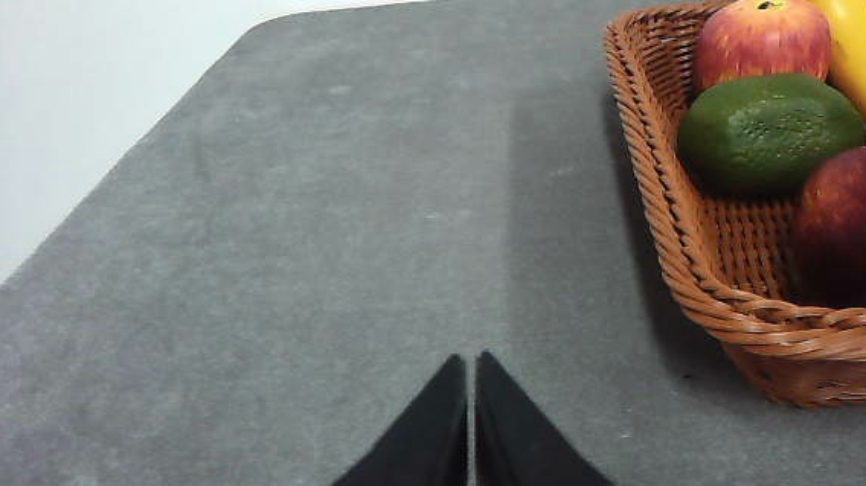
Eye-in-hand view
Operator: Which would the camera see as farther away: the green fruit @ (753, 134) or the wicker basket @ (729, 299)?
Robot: the green fruit
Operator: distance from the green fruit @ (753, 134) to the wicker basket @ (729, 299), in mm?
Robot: 127 millimeters
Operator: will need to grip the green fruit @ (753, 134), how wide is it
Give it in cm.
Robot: 5.6 centimeters
